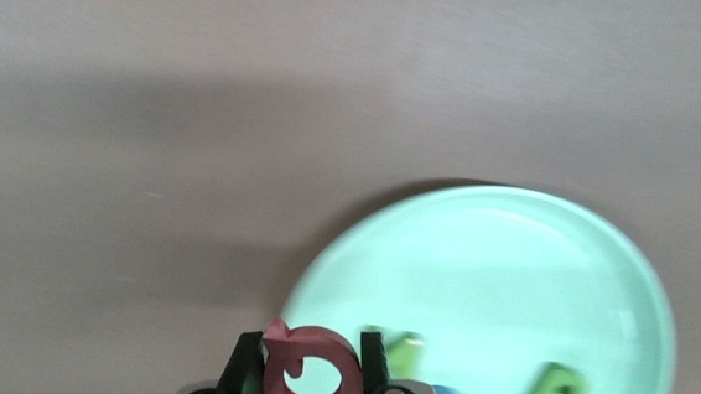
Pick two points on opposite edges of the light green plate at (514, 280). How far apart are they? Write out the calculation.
Actual size ≈ 17.7 cm
Opposite edges: (354, 228), (671, 377)
Size in the image = √((671 - 354)² + (377 - 228)²) = 350 px
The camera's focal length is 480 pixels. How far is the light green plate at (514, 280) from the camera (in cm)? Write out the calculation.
Distance from the camera = focal length · actual size / size in the image = 480 · 17.7 / 350 = 24.3 cm
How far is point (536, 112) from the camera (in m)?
0.236
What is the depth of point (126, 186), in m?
0.240
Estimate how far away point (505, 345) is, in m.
0.258
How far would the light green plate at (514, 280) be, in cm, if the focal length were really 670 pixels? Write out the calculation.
Distance from the camera = focal length · actual size / size in the image = 670 · 17.7 / 350 = 33.9 cm
